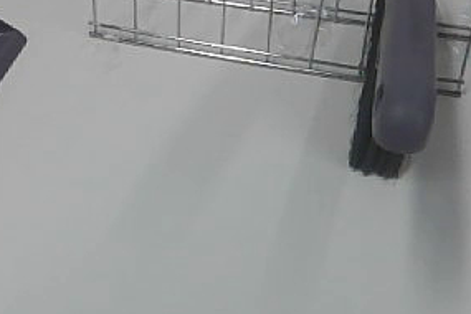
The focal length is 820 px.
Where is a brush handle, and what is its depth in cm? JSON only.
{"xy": [404, 114], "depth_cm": 38.0}
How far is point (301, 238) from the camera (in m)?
0.515
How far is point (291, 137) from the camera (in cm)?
58.5
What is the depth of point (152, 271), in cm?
49.5
